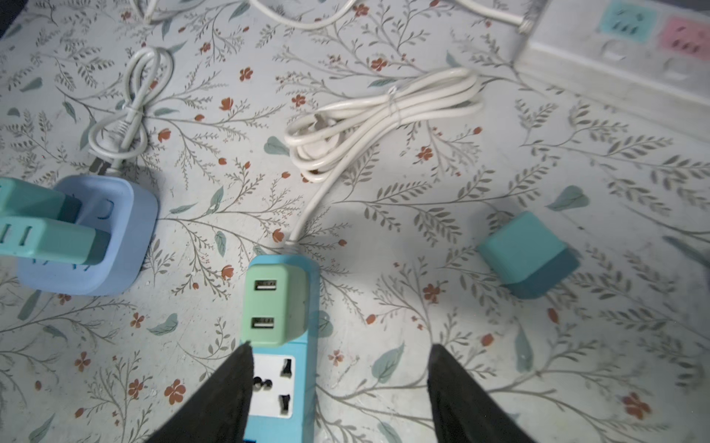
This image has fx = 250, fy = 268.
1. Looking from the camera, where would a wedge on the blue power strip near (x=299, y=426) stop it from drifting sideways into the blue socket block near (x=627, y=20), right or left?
Right.
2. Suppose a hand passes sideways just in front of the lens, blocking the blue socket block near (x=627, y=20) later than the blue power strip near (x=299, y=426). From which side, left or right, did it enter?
Left.
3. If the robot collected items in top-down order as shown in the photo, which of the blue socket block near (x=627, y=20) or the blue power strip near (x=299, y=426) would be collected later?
The blue power strip.
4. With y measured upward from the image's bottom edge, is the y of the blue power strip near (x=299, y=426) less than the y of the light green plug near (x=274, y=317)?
Yes.
